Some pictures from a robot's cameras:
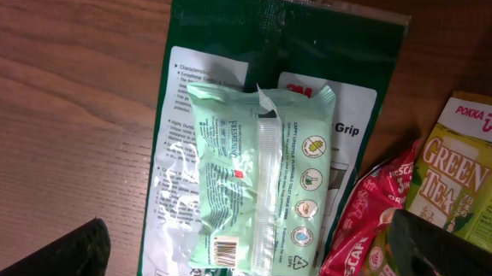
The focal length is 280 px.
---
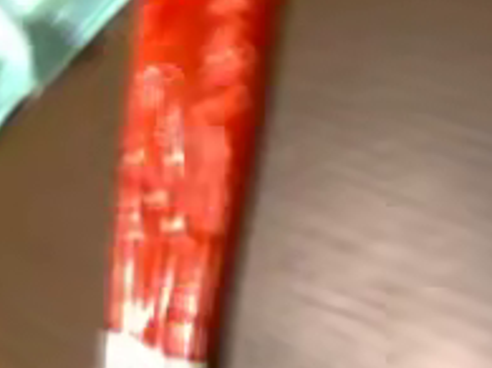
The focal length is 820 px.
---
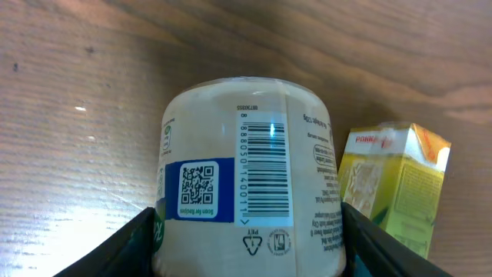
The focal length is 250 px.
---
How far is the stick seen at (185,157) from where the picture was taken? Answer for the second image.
Approx. 17.5 cm.
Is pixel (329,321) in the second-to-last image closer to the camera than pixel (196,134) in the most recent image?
No.
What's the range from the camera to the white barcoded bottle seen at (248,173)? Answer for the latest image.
Approx. 6.8 cm.
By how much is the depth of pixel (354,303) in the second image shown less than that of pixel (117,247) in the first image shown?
4.4 cm.
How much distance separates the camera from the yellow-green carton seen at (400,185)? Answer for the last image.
Approx. 14.6 cm.
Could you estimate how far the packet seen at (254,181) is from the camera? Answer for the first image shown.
Approx. 15.3 cm.
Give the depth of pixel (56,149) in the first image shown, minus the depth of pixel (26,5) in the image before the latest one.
2.9 cm.
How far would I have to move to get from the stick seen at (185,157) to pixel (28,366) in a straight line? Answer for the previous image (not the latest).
Approx. 9.6 cm.
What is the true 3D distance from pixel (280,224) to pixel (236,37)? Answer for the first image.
Approx. 11.5 cm.
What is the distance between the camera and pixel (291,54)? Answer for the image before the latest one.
Approx. 16.9 cm.
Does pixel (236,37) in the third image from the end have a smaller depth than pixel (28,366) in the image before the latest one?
Yes.
